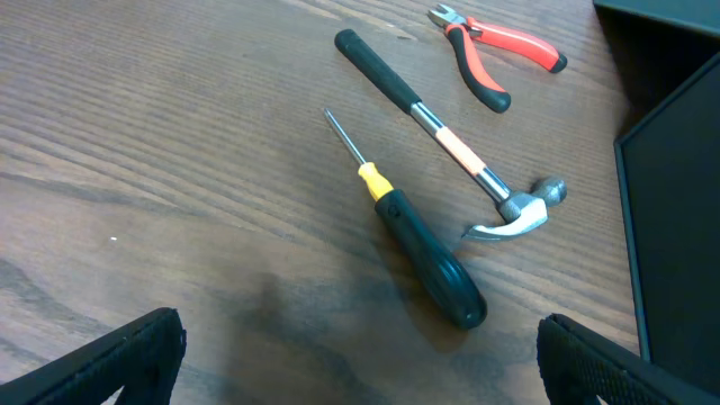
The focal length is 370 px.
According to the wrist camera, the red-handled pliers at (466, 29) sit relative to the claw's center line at 7 cm up.
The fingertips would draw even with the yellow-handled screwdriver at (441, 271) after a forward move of 7 cm.
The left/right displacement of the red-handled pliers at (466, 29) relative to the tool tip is 8 cm to the right.
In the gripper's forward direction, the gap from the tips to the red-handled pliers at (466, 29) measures 23 cm.
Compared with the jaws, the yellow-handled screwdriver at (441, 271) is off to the right.
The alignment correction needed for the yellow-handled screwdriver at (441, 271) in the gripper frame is 4 cm to the right and 3 cm down.
